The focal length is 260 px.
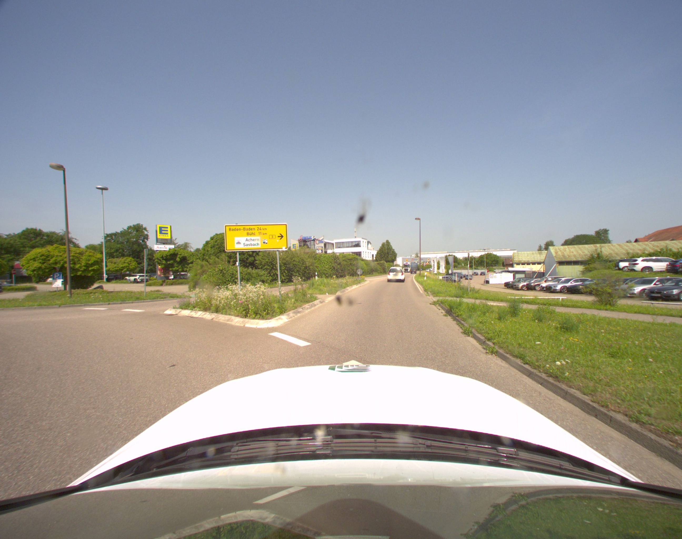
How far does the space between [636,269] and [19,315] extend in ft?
156

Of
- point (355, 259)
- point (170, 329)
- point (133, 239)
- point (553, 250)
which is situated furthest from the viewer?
point (133, 239)

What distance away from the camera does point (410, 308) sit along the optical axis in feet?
31.0

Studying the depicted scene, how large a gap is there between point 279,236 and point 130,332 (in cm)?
593

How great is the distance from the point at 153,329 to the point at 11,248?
279 ft

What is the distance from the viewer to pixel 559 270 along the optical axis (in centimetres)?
4772

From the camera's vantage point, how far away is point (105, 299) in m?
15.2

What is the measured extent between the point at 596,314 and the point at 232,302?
38.7 feet

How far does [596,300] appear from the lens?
36.9ft

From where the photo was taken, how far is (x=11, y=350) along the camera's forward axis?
536 cm

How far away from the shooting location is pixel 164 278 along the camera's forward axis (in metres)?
36.2

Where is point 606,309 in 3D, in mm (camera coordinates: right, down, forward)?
(10302, 1638, 10095)

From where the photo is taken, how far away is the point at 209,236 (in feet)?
84.8

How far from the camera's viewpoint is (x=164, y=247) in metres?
36.1

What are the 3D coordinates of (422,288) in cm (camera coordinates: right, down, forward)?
(535, 143, 1772)

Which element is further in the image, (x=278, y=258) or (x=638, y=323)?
(x=278, y=258)

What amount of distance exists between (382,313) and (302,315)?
271 centimetres

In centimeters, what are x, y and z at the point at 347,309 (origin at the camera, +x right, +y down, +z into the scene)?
(6, 153, 965)

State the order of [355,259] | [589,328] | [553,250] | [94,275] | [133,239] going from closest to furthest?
[589,328] < [94,275] < [355,259] < [553,250] < [133,239]

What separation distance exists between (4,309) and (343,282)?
60.7ft

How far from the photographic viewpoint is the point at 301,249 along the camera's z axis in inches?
1271

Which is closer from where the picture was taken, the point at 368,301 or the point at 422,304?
the point at 422,304

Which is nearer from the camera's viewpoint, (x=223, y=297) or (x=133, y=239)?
(x=223, y=297)
